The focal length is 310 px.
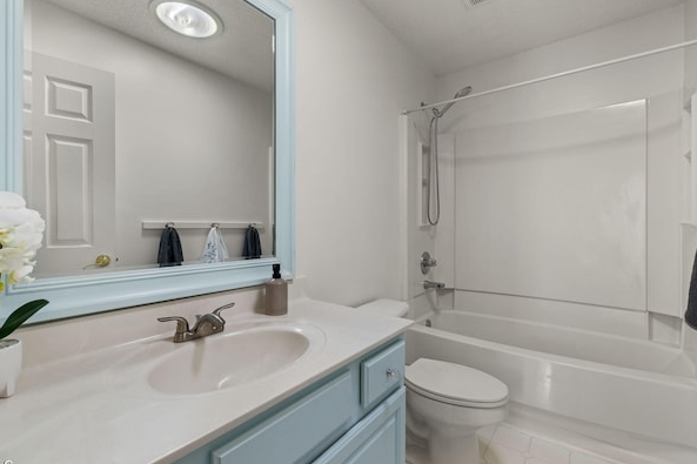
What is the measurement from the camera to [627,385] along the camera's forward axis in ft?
4.58

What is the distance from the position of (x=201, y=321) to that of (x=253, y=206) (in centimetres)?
47

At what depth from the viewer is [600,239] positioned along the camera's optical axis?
1.98 meters

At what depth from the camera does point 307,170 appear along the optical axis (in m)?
1.38

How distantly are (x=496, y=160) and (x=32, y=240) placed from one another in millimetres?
2529

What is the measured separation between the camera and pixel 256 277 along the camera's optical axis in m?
1.14

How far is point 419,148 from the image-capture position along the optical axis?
2252 millimetres

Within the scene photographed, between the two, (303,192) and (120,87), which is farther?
(303,192)

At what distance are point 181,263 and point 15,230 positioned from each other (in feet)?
1.39

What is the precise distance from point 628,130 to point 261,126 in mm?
2181

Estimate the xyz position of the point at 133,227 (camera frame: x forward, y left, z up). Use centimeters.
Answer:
(87, 61, 1)

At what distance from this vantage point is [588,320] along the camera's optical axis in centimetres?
200

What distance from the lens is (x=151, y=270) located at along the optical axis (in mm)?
876

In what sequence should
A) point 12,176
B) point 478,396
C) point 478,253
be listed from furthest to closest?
point 478,253 > point 478,396 > point 12,176

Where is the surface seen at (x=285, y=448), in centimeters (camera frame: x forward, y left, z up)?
(61, 13, -44)

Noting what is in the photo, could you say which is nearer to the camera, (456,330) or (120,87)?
(120,87)

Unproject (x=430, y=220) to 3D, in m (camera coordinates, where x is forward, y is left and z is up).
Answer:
(2.43, -0.65, 0.09)

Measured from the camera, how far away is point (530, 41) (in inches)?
83.2

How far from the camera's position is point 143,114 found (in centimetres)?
89

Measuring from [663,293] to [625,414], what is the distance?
32.3 inches

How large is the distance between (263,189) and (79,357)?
735 millimetres

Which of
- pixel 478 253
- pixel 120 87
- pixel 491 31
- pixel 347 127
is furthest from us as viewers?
pixel 478 253
